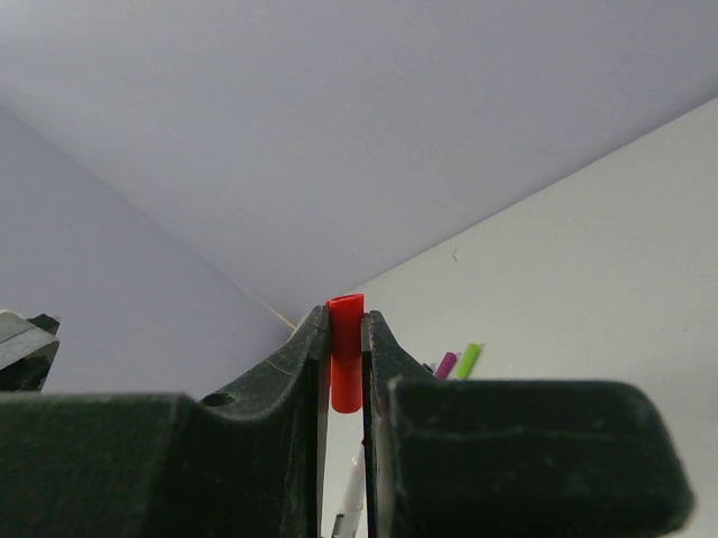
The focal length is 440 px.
Q1. Range to pixel (497, 435)?
A: 1.3 inches
B: 0.8 inches
A1. A: 1.3 inches

Q2. How far away from the viewer does pixel (153, 37) sit?
A: 25.0 inches
B: 15.9 inches
A2. A: 25.0 inches

Q3. Could you estimate how far pixel (122, 332) is from the camera?
A: 32.7 inches
B: 23.1 inches
A3. A: 32.7 inches

Q4. how far away is pixel (279, 218) from the camera in this shot
A: 19.3 inches
B: 32.1 inches
A4. B: 32.1 inches

Q5. Give me the direct distance from pixel (232, 315) to pixel (153, 37).
A: 140.5 inches
B: 22.3 inches
C: 76.1 inches
D: 41.2 inches
A5. B: 22.3 inches

Q6. How much larger is the depth of pixel (232, 315) than that of pixel (263, 370)?
A: 35.2 inches
B: 25.0 inches
A6. A: 35.2 inches

